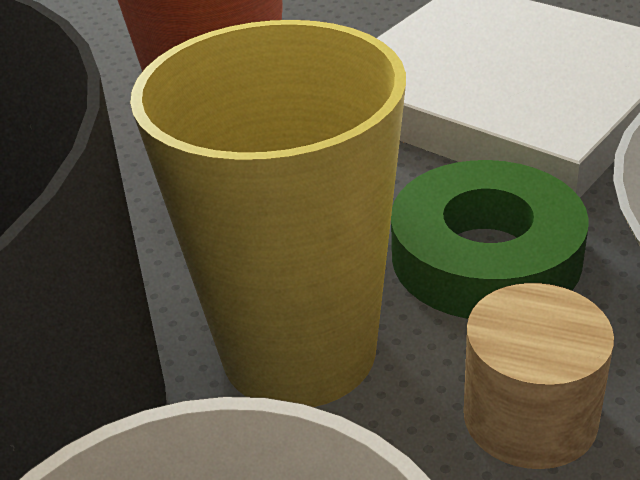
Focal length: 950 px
Which object lies further away from the lens, the spot at pixel (413,93) or the cup near (280,211)?
A. the cup near (280,211)
B. the spot at pixel (413,93)
B
Which object lies further away from the lens, the spot at pixel (23,121) or the spot at pixel (207,257)?
A. the spot at pixel (207,257)
B. the spot at pixel (23,121)
B
Which object lies further away from the lens, the cylinder near (536,374) or the spot at pixel (388,264)?
A. the cylinder near (536,374)
B. the spot at pixel (388,264)
B
What's the distance from my viewpoint to the spot at pixel (387,208)?
A. 26.5 centimeters
B. 115.3 centimeters
C. 55.3 centimeters
A
